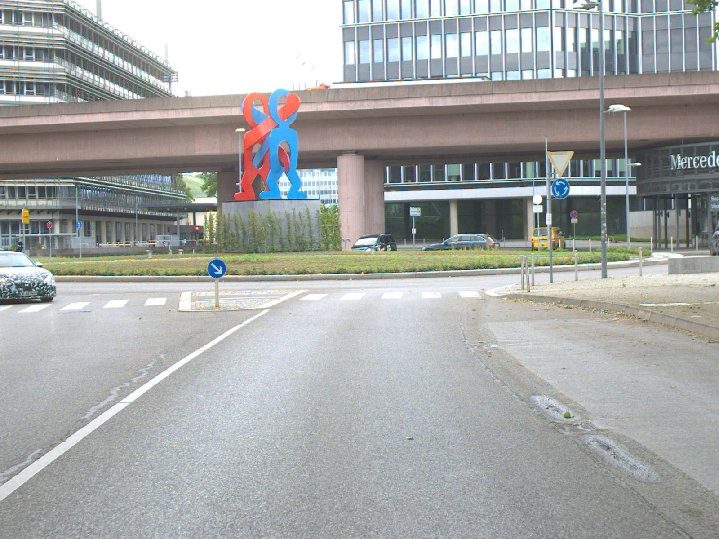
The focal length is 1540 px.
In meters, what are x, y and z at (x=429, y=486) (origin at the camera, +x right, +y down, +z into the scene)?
(0.44, 1.35, 9.62)

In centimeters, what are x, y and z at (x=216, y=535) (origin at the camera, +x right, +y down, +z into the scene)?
(-75, 138, 807)

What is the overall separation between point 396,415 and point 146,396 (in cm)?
286

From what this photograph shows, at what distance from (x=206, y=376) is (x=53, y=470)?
22.8 ft

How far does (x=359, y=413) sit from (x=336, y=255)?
45.9 metres

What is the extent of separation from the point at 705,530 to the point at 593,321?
61.4 ft

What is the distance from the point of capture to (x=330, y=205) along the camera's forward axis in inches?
2751

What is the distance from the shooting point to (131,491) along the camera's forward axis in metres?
9.40

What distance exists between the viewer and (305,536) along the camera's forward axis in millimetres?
8041

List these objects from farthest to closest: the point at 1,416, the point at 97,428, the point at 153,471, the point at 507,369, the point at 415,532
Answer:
the point at 507,369
the point at 1,416
the point at 97,428
the point at 153,471
the point at 415,532

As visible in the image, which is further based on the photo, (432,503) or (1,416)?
(1,416)

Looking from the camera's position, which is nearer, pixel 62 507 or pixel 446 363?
pixel 62 507

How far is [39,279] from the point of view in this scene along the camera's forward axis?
137 feet

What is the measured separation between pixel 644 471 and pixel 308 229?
5835cm

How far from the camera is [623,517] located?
28.3ft

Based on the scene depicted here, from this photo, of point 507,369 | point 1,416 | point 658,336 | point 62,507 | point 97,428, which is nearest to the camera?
point 62,507

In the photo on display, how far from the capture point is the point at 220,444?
1173 centimetres

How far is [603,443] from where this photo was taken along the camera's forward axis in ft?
38.8

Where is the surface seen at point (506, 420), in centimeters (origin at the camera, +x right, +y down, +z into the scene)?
(126, 129, 1325)

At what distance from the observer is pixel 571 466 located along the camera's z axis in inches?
417

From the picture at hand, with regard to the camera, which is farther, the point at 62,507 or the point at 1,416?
the point at 1,416

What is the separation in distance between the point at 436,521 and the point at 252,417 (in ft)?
16.4

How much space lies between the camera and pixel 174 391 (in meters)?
15.5
